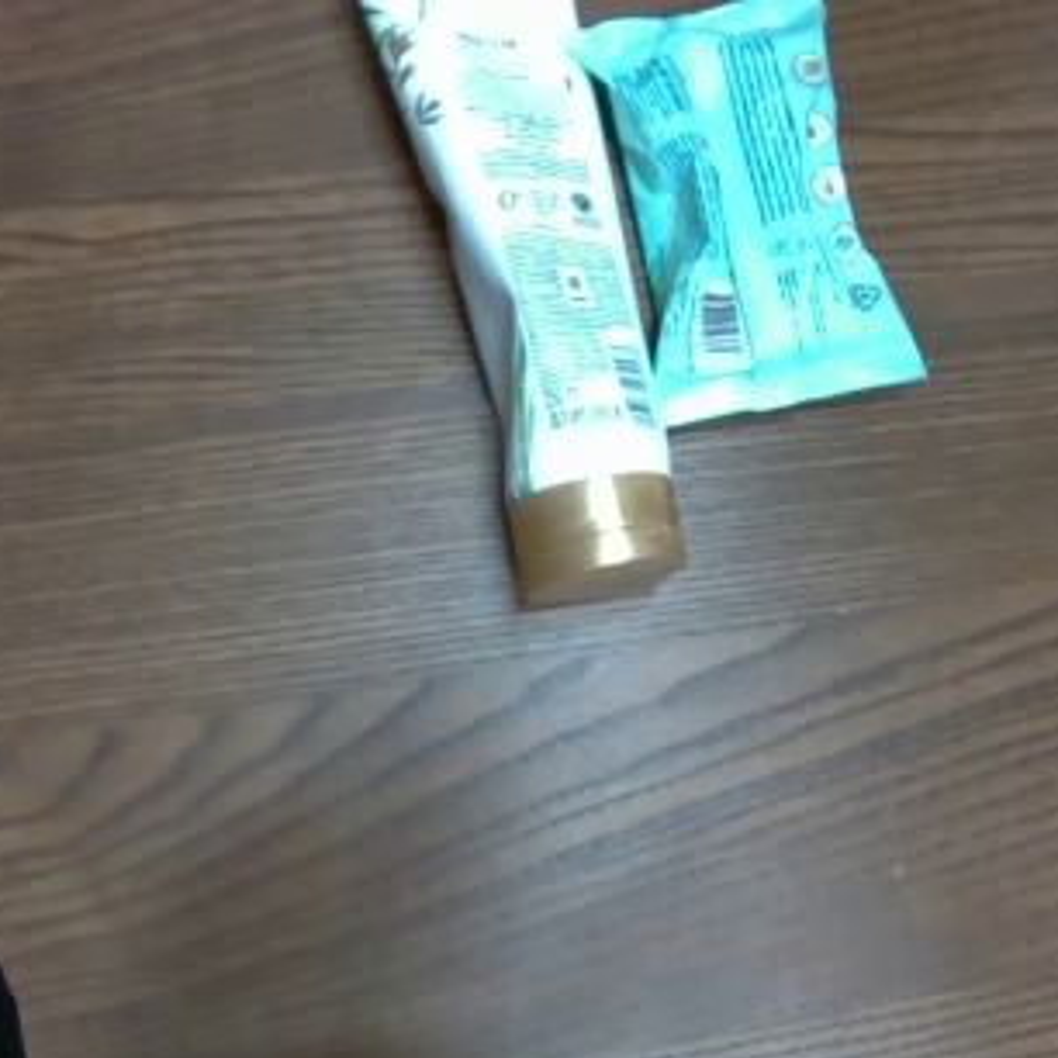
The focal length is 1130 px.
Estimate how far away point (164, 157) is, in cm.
34.9
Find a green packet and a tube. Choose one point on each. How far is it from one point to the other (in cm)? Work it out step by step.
Green packet: at (786, 333), depth ~ 34.0 cm
Tube: at (489, 81), depth ~ 33.0 cm
Difference across the image ~ 11.5 cm
Depth difference = 34.0 - 33.0 = 1.0 cm
Total distance = sqrt(difference across the image**2 + depth difference**2) = sqrt(11.5**2 + 1.0**2) = 11.5 cm
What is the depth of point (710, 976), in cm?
34.4
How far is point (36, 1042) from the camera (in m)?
0.322
